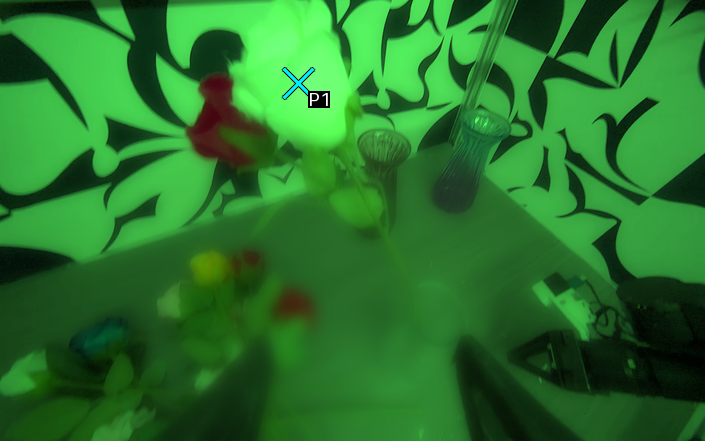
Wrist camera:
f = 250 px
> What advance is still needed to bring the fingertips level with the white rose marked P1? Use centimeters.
4.9 centimeters
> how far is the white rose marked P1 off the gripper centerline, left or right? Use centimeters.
left 2.4 centimeters
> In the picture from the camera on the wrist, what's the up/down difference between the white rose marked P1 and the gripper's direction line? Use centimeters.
up 8.6 centimeters
